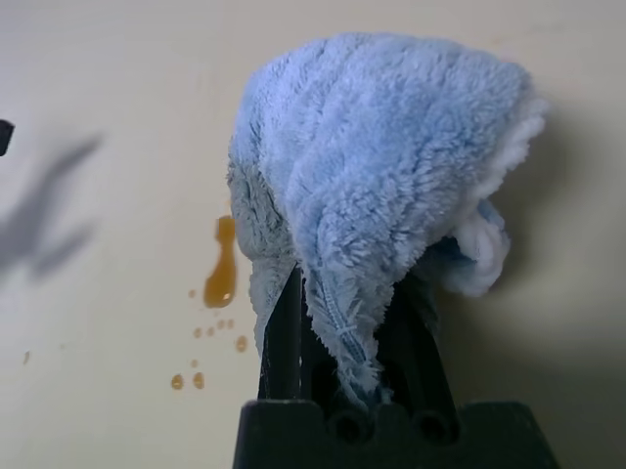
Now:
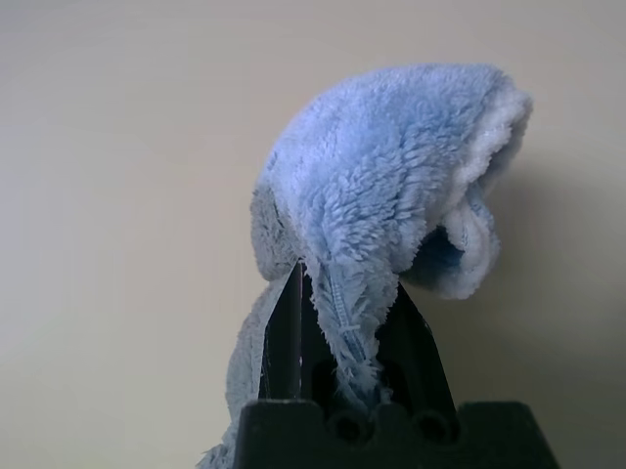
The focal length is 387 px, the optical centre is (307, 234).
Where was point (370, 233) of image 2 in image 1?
moved
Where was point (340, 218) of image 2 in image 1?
moved
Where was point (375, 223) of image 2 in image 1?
moved
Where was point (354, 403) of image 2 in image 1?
on the gripper
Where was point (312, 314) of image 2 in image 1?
on the gripper
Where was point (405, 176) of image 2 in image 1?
moved
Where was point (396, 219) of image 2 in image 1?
moved
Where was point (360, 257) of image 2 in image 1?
moved
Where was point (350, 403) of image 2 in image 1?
on the gripper
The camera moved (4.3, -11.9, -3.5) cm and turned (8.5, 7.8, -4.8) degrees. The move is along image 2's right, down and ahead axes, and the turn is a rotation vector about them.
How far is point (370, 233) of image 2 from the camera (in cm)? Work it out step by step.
In image 1: it moved, so can't triangulate
Depth ≈ 8.7 cm
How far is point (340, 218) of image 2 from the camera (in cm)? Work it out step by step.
In image 1: it moved, so can't triangulate
Depth ≈ 8.9 cm
